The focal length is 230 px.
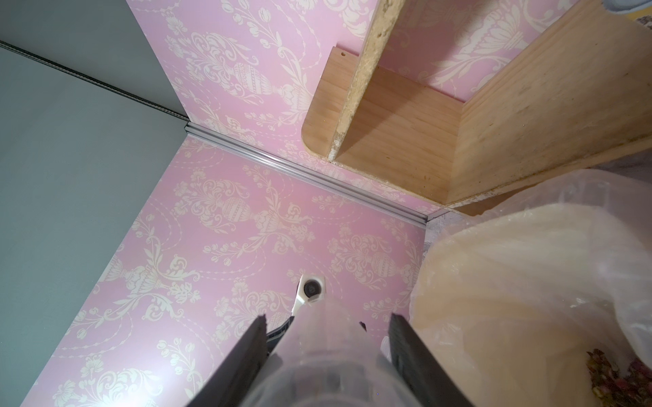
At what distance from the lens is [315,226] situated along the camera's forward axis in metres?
0.83

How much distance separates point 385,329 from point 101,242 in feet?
3.11

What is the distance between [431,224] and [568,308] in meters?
0.55

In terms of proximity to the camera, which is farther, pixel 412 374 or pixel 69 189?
pixel 69 189

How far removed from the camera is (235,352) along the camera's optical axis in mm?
72

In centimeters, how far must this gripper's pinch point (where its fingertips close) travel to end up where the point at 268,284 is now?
71.1

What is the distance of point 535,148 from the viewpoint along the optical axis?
0.25m

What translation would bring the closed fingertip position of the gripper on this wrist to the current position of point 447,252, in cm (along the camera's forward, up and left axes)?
(17.5, -0.8, -14.3)

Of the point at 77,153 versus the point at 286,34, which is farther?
the point at 77,153

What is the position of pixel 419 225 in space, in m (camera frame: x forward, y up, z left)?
(0.894, -0.093, -0.366)

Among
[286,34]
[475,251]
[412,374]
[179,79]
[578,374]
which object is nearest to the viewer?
[412,374]

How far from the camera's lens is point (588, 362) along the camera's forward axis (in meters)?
0.29

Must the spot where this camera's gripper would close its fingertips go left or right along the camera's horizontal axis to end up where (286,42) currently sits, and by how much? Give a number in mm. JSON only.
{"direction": "left", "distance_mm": 81}

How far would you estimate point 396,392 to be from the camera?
61 mm

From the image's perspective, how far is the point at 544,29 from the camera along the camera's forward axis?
31.4 centimetres

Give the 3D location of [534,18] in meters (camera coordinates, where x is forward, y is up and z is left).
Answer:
(0.309, 0.229, -0.282)

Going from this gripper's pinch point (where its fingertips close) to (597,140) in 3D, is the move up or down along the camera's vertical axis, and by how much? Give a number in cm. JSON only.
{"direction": "up", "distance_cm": 9.8}

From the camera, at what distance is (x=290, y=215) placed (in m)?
0.83

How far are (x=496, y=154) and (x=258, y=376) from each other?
361mm

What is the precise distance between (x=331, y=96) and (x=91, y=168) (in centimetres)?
90.1

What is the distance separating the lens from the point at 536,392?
25.6 cm

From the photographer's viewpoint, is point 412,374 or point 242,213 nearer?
point 412,374

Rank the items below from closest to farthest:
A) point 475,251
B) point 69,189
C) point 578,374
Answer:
point 475,251
point 578,374
point 69,189

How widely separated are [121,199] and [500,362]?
102.8 centimetres

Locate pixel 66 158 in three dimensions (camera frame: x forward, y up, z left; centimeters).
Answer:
(77.6, 12.9, 88.6)

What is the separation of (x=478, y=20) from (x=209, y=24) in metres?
0.49

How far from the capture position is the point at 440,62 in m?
0.40
